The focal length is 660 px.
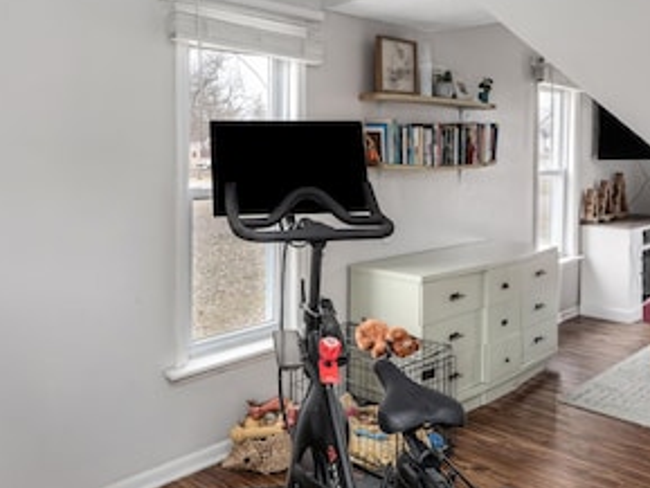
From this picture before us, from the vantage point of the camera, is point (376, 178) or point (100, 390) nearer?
point (100, 390)

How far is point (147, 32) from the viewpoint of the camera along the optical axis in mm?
2451

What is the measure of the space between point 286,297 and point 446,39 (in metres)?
1.95

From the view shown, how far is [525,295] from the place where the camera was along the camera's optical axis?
3931 millimetres

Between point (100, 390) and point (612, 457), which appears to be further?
point (612, 457)

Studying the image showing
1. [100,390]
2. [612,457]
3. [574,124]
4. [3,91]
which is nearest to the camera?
[3,91]

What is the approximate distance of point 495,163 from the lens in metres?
4.39

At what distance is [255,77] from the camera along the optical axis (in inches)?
118

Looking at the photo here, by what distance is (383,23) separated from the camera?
3.54 meters

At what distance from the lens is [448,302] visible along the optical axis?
134 inches

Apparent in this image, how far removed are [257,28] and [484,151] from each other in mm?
1871

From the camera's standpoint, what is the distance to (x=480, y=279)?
3589mm

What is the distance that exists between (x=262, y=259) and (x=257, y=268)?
0.16 feet

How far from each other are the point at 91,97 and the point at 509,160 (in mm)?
3142

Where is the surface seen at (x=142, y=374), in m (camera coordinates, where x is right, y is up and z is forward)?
(-0.73, -0.50, 2.64)

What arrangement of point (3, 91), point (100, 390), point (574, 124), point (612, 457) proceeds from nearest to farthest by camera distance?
point (3, 91)
point (100, 390)
point (612, 457)
point (574, 124)

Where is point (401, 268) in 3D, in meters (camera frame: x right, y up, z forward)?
(0.37, -0.11, 3.41)

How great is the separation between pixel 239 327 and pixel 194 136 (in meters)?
0.92

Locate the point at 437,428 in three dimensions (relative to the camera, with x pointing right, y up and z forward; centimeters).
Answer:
(26, -43, 167)

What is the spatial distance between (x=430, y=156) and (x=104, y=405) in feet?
6.99

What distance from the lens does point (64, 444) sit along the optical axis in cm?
242

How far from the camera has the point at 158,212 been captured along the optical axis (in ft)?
8.52
